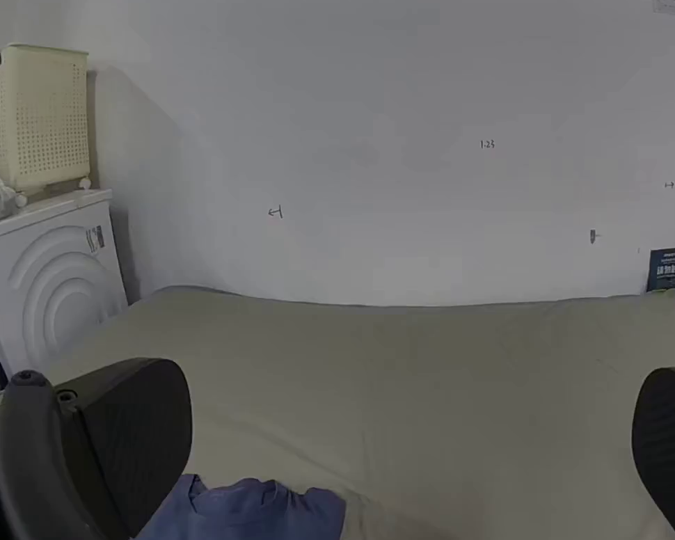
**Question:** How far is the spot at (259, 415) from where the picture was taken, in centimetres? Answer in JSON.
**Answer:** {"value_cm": 73.2}

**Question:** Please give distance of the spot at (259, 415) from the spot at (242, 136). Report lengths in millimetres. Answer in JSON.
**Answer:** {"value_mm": 826}

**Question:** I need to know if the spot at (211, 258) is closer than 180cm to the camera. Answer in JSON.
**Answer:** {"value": true}

